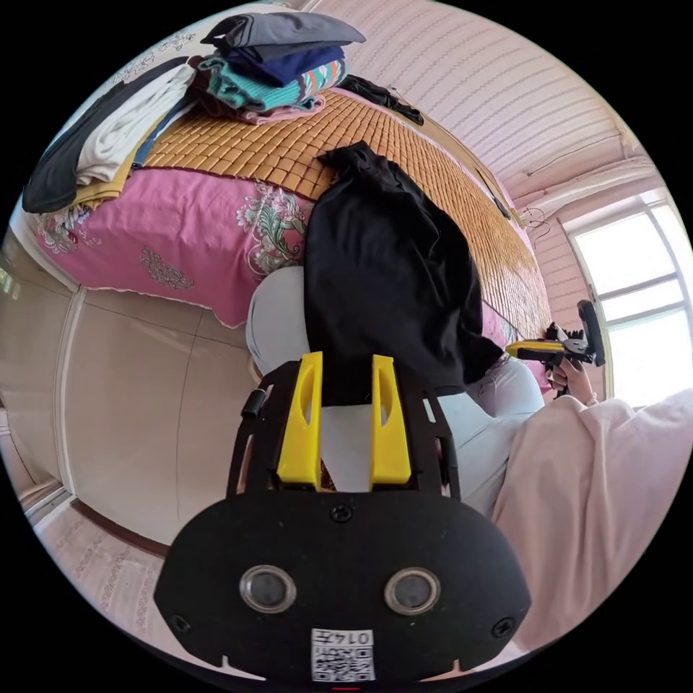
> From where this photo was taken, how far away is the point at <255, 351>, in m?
0.272
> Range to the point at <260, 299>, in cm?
24.6
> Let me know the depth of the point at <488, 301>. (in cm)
44.3
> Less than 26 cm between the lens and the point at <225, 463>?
nope
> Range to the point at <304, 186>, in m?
0.248
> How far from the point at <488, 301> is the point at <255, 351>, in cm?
54.1
